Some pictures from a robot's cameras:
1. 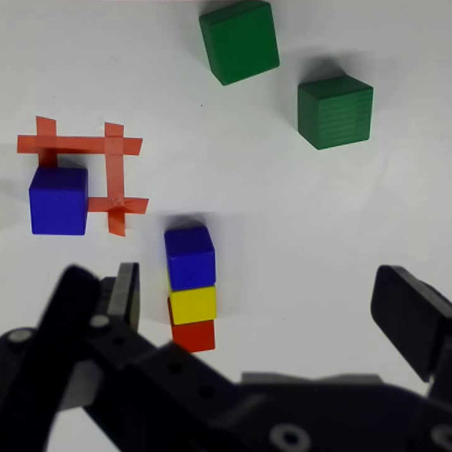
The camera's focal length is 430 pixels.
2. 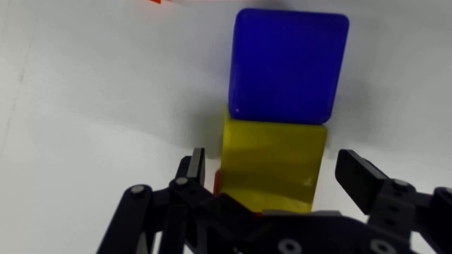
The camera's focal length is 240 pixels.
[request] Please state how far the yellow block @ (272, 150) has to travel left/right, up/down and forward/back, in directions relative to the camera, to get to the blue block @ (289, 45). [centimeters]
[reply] right 0; up 5; back 1
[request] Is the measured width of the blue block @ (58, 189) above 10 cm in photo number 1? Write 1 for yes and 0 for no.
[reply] 0
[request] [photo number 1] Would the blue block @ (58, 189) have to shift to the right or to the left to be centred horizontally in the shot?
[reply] right
